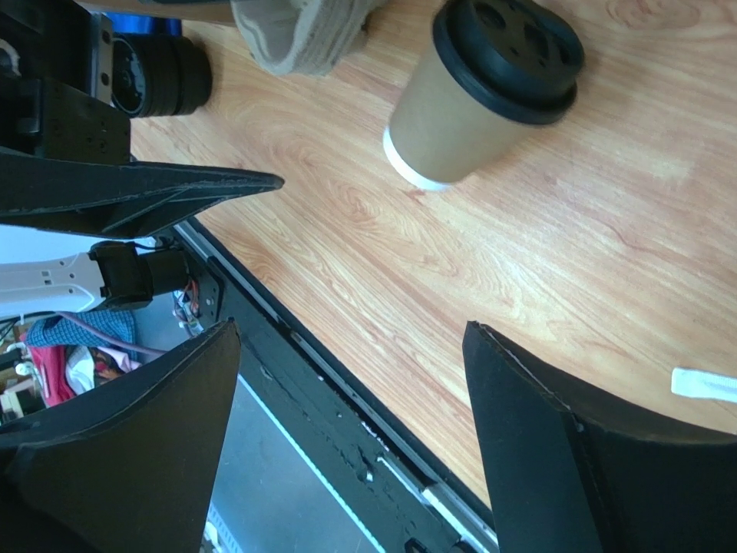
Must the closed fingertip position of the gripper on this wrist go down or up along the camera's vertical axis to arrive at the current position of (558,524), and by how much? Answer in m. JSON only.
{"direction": "down", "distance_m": 0.024}

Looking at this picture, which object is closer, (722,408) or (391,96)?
(722,408)

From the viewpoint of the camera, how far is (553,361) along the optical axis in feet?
1.12

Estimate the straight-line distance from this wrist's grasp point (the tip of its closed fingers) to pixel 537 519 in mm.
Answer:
74

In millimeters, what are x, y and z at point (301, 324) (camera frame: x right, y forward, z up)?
(-77, 560, -54)

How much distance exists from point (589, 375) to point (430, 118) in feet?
0.64

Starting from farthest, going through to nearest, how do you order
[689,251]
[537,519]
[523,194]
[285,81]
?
[285,81] > [523,194] > [689,251] > [537,519]

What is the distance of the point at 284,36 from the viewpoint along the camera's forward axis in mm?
369

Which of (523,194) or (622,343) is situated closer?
(622,343)

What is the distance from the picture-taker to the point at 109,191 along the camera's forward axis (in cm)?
17.6

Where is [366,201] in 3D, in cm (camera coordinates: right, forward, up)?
(-0.2, 43.7, 6.6)

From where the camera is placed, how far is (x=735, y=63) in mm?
239

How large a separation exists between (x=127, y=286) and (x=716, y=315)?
0.61 metres

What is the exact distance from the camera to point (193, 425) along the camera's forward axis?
10.7cm

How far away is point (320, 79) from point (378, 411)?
32.0 centimetres

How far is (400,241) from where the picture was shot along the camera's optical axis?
418 millimetres

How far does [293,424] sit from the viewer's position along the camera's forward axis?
60.1 centimetres

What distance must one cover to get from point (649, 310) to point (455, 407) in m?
0.18

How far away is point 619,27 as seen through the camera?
269 millimetres

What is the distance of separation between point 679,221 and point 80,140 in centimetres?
29.7

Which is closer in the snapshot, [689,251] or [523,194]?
[689,251]

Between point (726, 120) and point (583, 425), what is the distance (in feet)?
0.80

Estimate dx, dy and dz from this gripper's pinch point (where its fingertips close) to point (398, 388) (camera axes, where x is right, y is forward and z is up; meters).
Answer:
(0.033, 0.311, -0.087)

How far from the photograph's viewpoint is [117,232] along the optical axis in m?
0.22

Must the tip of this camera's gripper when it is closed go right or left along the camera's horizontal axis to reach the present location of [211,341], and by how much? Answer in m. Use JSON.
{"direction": "left", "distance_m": 0.034}

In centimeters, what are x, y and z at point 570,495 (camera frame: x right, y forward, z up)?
(3.1, 7.7, -3.4)

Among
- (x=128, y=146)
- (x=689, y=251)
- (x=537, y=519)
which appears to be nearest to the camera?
(x=537, y=519)
